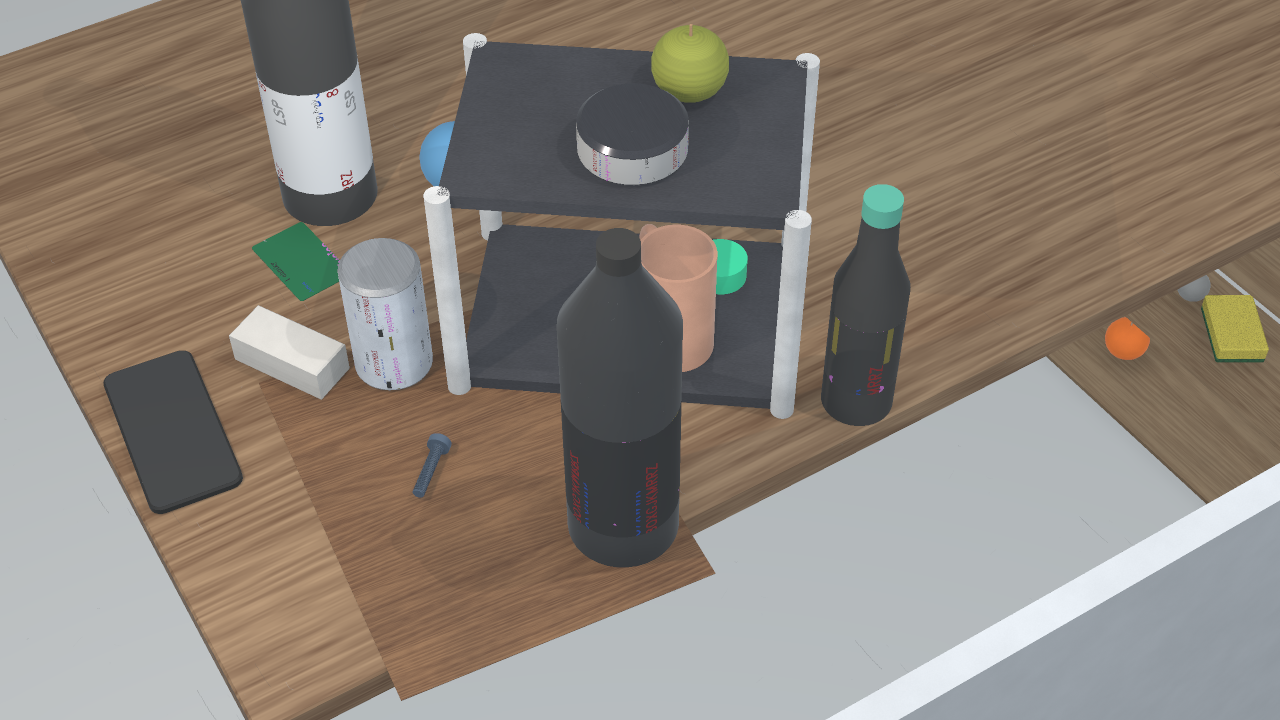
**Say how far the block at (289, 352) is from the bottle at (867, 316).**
0.48 metres

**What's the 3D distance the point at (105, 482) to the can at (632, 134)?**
1.37 metres

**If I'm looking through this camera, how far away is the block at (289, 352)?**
1.51 metres

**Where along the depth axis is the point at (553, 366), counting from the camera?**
1.53 metres

